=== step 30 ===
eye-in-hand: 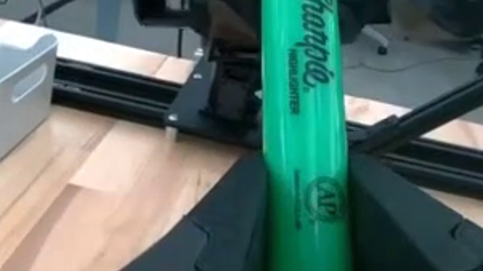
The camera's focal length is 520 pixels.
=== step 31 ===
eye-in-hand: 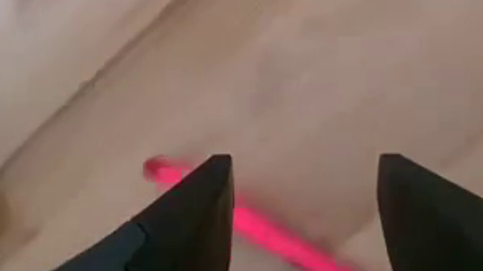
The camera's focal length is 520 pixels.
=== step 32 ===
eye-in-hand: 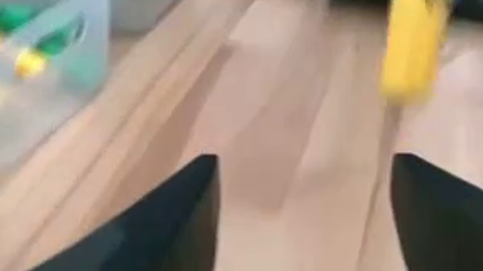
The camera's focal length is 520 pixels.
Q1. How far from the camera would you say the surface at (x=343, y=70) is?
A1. roughly 39.9 centimeters

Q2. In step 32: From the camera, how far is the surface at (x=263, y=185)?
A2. roughly 31.2 centimeters

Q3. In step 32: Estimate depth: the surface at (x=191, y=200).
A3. roughly 8.3 centimeters

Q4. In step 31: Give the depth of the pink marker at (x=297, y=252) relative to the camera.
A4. roughly 22.7 centimeters

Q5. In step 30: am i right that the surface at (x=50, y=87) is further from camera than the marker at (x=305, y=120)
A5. yes

